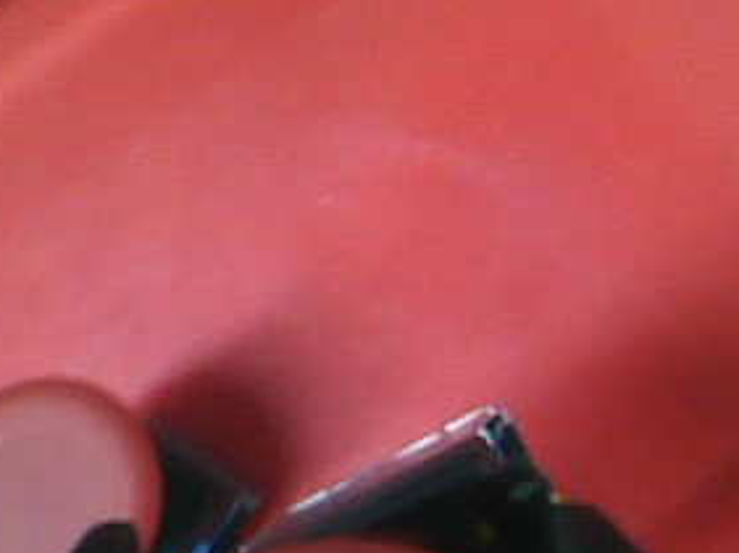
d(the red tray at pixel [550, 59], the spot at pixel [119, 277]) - 108 mm
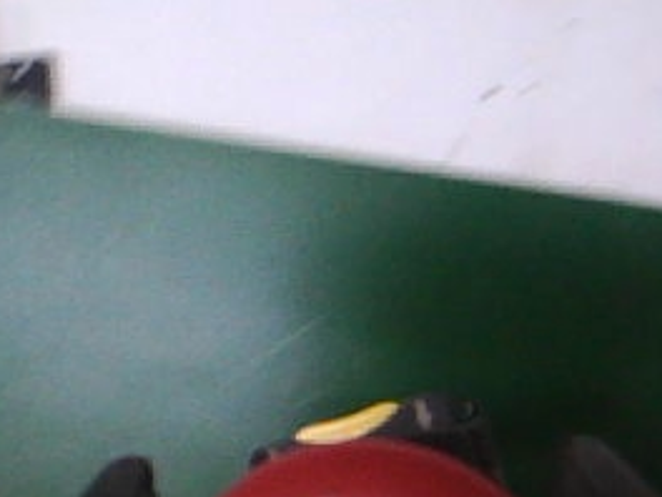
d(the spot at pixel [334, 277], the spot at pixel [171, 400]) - 34 mm
